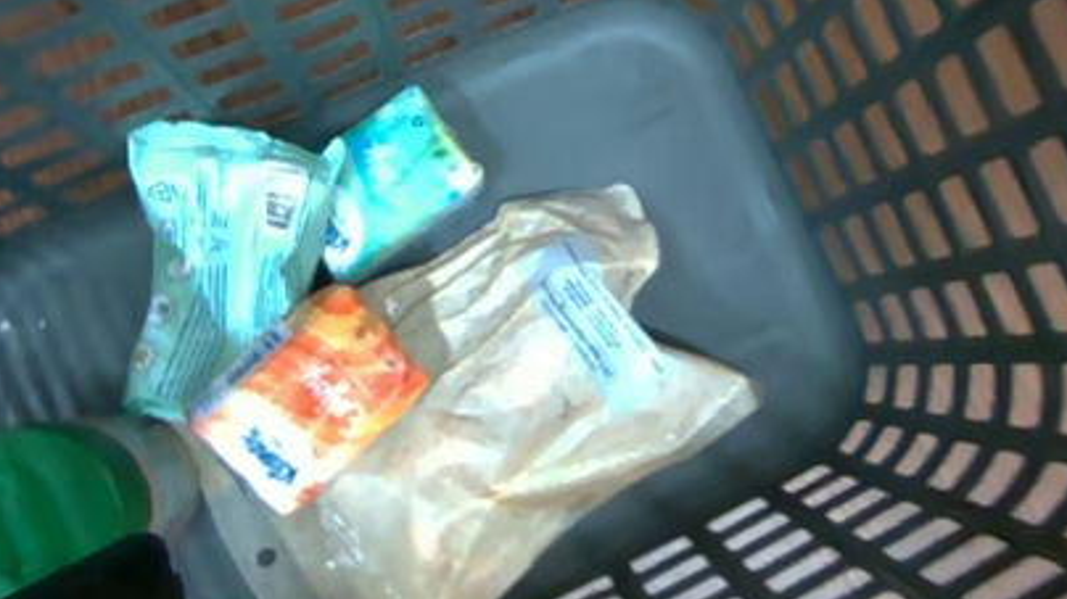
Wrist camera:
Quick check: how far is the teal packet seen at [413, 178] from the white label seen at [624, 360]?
11.3 centimetres
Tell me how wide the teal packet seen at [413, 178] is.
6.2 centimetres
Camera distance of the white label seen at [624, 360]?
32.7 centimetres
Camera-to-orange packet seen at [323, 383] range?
31.6 centimetres
